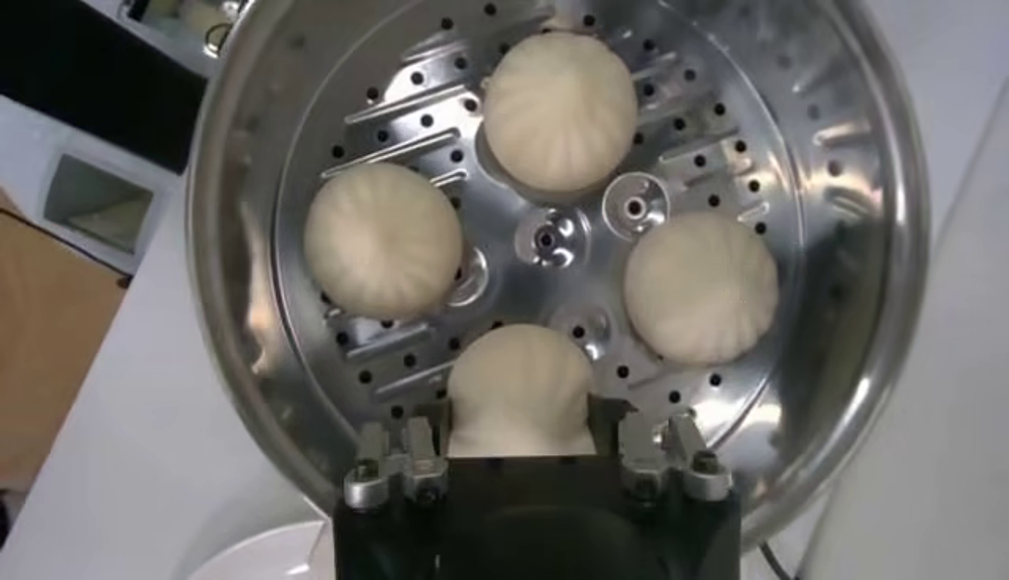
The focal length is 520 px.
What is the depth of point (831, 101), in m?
0.233
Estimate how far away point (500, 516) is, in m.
0.142
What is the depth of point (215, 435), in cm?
40.7
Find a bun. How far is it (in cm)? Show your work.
Pixel: (521, 390)
Edge pixels: (448, 391), (590, 388)
Apparent size = sqrt((590 - 448)**2 + (391 - 388)**2) = 142 px
Actual size ~ 6.4 cm
Distance from the camera = focal length * actual size / apparent size = 520 * 6.4 / 142 = 23.4 cm
